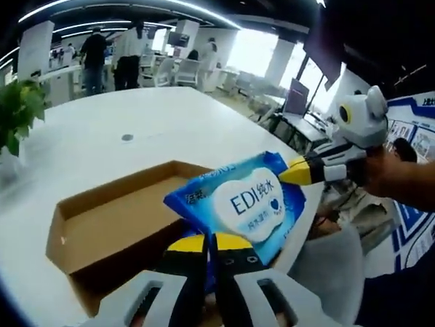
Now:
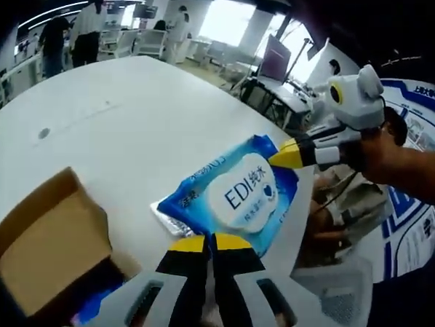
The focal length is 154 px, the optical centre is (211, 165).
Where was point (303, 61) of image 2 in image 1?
[321, 93]
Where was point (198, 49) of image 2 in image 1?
[228, 79]
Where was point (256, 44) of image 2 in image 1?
[280, 75]
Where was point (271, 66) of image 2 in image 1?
[294, 103]
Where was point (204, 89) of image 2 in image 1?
[243, 123]
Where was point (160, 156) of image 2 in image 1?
[223, 164]
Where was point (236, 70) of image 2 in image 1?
[263, 102]
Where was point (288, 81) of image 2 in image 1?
[309, 112]
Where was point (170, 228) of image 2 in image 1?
hidden
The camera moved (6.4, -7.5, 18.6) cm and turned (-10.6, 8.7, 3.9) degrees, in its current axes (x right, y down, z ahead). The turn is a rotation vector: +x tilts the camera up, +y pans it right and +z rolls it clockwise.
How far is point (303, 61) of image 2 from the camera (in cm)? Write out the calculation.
Match in image 1: (321, 93)
Lens distortion: too large to triangulate
Depth ≈ 276.8 cm
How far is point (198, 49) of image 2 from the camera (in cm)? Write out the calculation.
Match in image 1: (228, 79)
Lens distortion: too large to triangulate
Depth ≈ 356.9 cm
